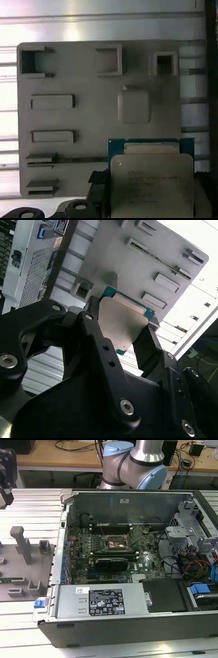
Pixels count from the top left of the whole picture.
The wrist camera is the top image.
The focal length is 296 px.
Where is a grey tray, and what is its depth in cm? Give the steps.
Position in the image: (89, 80)
Endpoints: (18, 120), (181, 115)
Size in pixels = √((181 − 18)² + (120 − 115)²) = 163 px
Physical size ≈ 21.8 cm
Distance from the camera = focal length × physical size / size in pixels = 296 × 21.8 / 163 = 39.6 cm
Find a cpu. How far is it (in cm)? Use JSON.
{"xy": [151, 186], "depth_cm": 14.5}
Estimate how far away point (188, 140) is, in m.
0.153
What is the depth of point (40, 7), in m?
0.401
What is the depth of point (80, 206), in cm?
10.9
